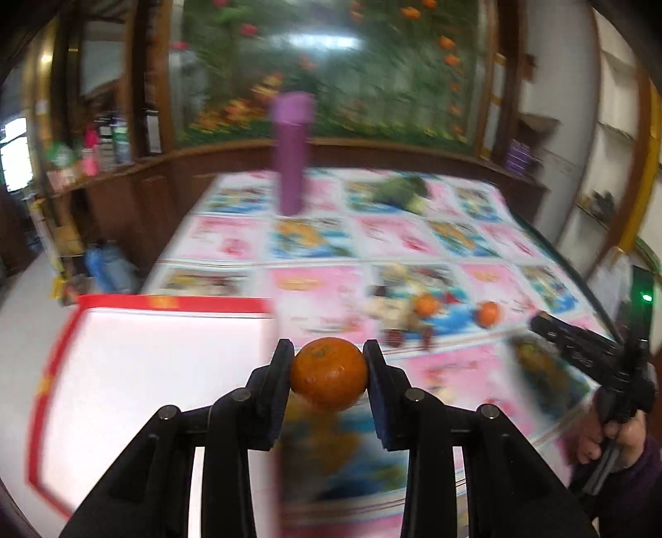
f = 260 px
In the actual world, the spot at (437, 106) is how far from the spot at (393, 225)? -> 49 inches
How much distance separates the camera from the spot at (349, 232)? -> 17 inches
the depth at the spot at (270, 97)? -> 40 inches
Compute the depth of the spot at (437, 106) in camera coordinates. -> 44 inches
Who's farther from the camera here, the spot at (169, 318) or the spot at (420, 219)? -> The spot at (420, 219)
